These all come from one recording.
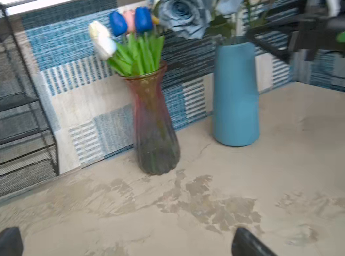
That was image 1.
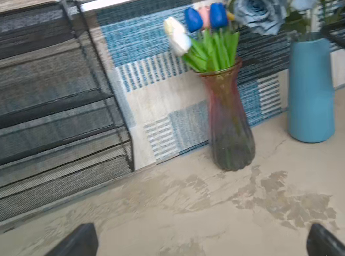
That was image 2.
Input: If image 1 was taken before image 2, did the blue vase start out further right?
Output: no
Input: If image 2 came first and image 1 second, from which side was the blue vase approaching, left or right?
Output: right
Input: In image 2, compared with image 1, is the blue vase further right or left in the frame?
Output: right
